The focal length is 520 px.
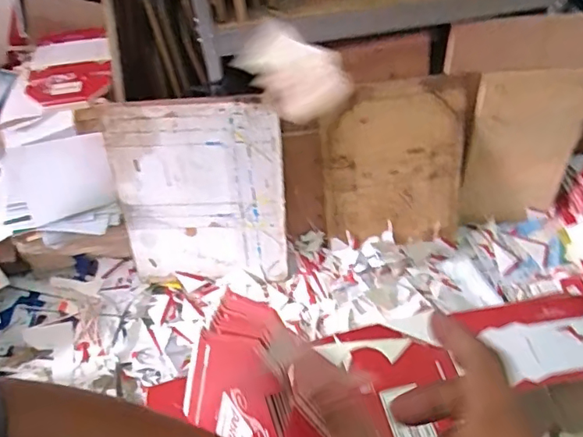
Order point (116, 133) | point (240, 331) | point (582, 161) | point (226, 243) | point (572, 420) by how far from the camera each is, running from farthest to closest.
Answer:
1. point (582, 161)
2. point (226, 243)
3. point (116, 133)
4. point (572, 420)
5. point (240, 331)

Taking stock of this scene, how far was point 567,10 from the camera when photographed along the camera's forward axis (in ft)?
4.40

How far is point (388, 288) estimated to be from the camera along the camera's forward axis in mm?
1644

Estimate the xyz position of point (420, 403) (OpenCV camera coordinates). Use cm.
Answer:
(6.4, 9.2, 26.1)

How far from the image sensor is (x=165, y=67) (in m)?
1.44

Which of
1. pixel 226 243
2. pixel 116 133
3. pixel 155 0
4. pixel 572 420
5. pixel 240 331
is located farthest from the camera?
pixel 226 243

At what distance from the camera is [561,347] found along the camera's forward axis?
4.125ft

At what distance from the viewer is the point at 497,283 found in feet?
5.43

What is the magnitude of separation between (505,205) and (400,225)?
38.5 centimetres

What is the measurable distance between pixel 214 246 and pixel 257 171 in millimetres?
296

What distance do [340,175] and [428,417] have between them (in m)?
1.32

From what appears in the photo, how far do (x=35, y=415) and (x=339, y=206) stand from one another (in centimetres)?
134.3

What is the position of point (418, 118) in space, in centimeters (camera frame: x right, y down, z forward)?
(35.4, -28.0, 146.8)

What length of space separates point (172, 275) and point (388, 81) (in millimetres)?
878

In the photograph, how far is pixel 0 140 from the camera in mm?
1672

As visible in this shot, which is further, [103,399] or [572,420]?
[572,420]

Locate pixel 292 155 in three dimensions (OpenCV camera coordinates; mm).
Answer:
(2, -183, 1527)

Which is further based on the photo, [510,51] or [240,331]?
[510,51]

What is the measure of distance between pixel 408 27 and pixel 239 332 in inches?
42.64

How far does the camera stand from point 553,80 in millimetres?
1429

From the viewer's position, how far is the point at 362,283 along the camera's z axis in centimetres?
163.4

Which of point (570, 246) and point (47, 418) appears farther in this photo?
point (570, 246)

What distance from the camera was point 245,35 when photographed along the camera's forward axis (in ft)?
4.16
